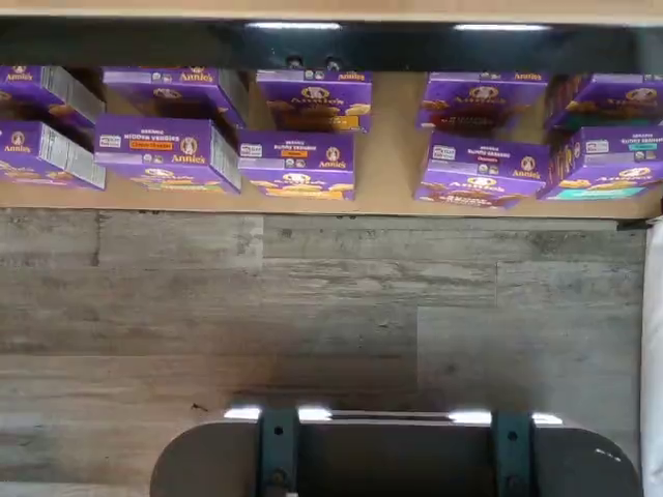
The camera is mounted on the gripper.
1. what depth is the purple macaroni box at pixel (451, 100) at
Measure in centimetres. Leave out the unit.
80.2
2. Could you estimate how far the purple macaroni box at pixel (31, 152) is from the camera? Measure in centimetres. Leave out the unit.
74.9
